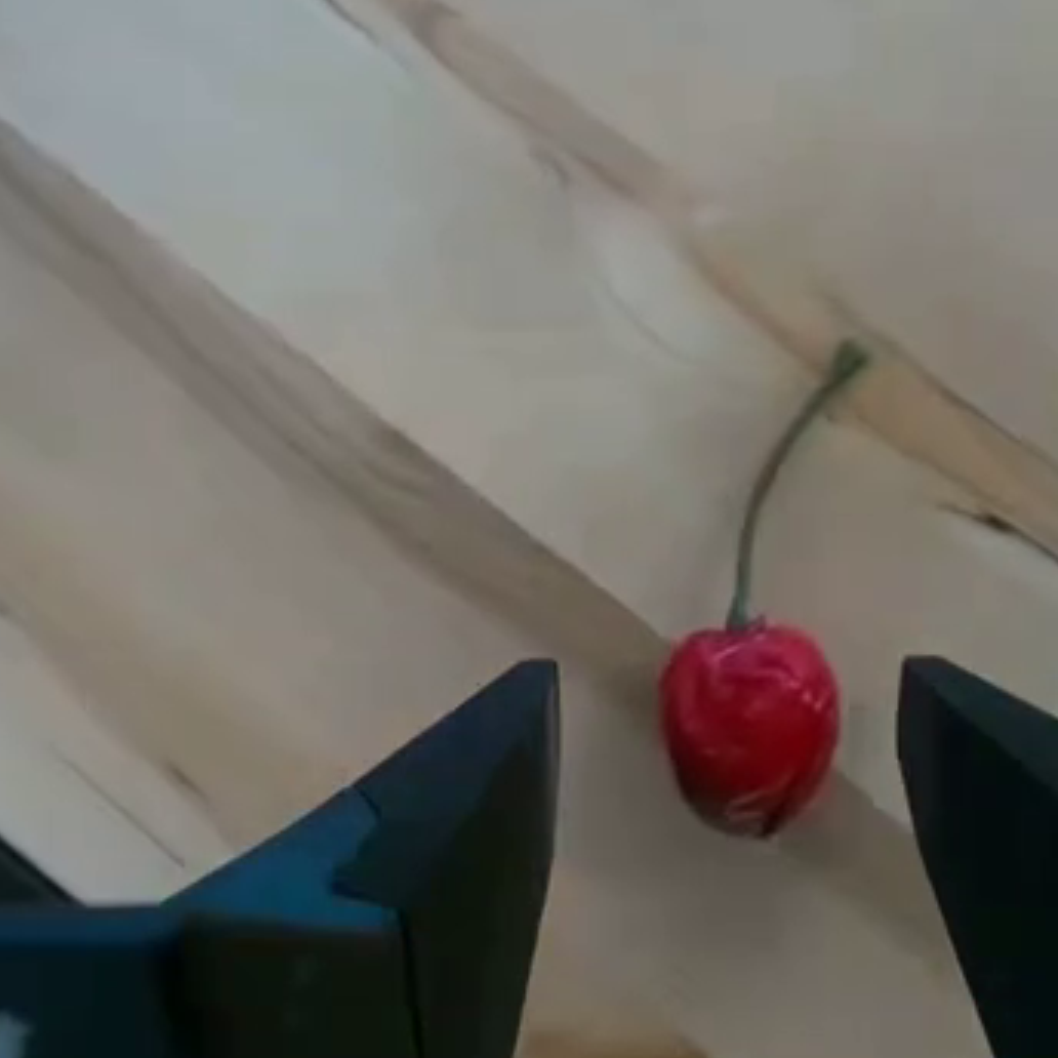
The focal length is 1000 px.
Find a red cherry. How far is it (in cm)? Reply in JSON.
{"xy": [745, 678], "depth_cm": 11.2}
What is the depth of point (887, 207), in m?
0.105
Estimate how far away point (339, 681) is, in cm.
13.4
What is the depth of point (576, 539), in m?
0.122
